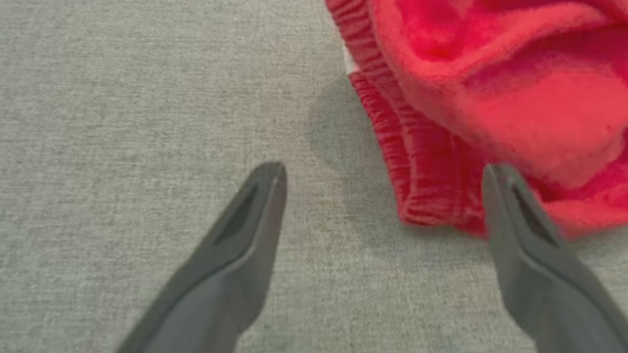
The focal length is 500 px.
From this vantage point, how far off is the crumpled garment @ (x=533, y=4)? It's about 12.6 cm away.
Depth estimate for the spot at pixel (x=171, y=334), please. The camera is 7.3 cm from the spot at pixel (x=171, y=334).
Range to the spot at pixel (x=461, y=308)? Roughly 14.0 cm from the viewpoint.
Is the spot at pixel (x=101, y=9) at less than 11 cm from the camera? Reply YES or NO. NO
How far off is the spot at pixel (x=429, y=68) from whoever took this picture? Somewhere near 11.5 cm.
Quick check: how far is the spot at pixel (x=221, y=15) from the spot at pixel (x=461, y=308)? Roughly 15.3 cm in a straight line.
